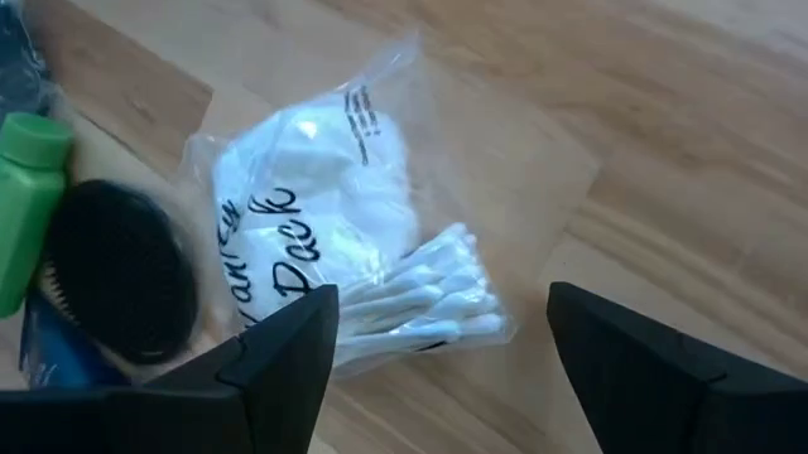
The estimated depth of the green Pert bottle from the camera is 176 mm.
For the fingers to point right at the green Pert bottle, the wrist-cam view says move up.
Lining my fingers up with the green Pert bottle takes a sideways move of 174 mm to the left.
